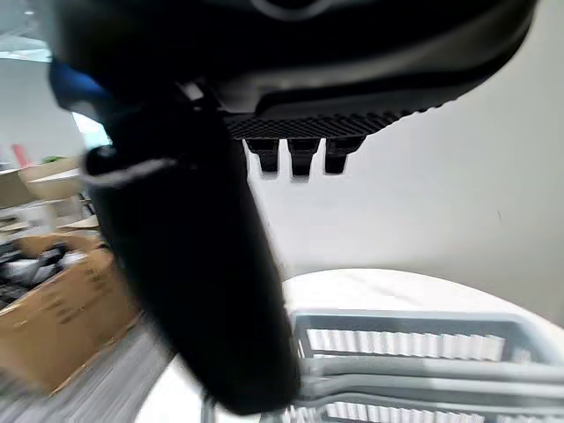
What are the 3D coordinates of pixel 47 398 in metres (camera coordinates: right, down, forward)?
(-0.860, 0.656, 0.950)

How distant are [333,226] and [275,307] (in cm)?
64.5

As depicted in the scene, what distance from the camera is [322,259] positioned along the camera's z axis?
2.422 ft

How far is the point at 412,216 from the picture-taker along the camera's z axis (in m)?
0.64

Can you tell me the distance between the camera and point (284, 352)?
0.226 feet

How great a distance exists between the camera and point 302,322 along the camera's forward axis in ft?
1.06

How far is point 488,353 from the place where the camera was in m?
0.30

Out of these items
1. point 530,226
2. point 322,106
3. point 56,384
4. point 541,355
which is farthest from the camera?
point 56,384

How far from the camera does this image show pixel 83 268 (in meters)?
1.03

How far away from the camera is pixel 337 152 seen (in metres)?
0.15

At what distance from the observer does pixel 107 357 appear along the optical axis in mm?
1080

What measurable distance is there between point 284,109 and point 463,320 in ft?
1.04

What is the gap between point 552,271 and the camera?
62.5 centimetres

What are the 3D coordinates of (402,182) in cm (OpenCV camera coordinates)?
(28.0, -8.6, 61.9)

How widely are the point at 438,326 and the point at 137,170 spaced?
33.2 cm

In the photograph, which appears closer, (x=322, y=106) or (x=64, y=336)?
(x=322, y=106)

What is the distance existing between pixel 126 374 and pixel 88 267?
44.4 cm

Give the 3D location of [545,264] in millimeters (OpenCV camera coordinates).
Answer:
(621, 107, 622)

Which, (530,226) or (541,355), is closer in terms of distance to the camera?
(541,355)

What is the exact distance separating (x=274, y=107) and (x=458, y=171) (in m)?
0.66

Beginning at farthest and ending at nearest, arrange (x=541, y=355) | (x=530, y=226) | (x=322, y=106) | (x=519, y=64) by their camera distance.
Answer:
(x=530, y=226)
(x=519, y=64)
(x=541, y=355)
(x=322, y=106)

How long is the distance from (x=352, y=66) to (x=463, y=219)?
701 mm

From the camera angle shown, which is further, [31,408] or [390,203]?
[31,408]
